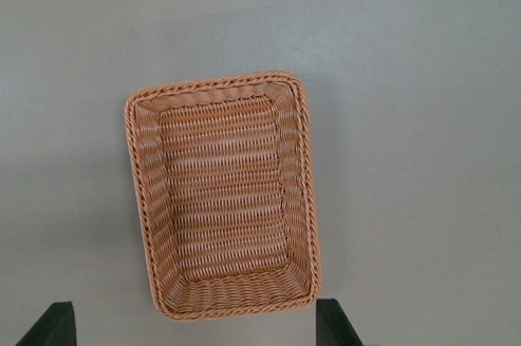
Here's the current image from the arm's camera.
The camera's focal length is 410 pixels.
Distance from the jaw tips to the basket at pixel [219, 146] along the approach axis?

About 44.7 cm.

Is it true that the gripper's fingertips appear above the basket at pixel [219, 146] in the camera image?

No.

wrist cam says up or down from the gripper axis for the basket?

Shift up, then it points at the basket.

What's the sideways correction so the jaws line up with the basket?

Should be 0.9 cm right.

